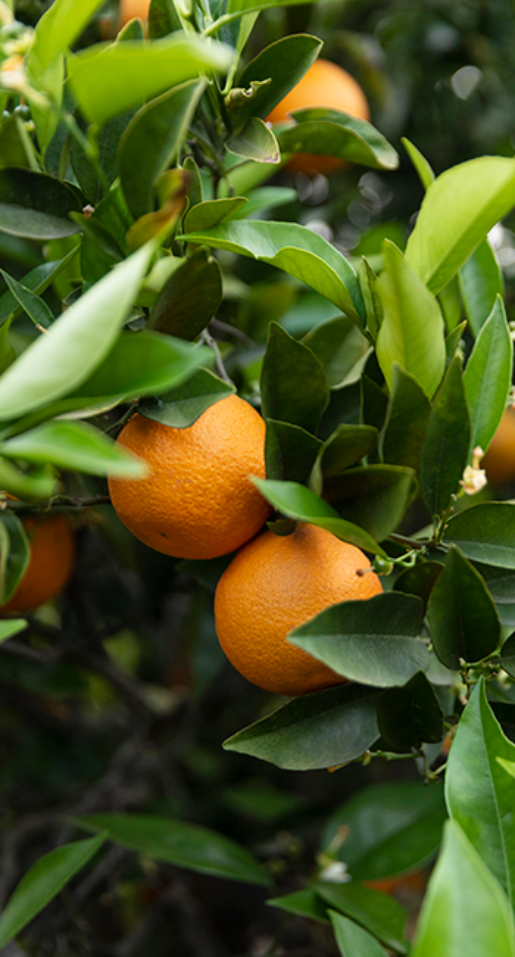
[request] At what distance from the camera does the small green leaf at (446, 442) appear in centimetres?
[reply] 39.5
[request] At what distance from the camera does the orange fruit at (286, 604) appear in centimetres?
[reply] 39.2
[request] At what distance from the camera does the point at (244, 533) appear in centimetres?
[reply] 42.2
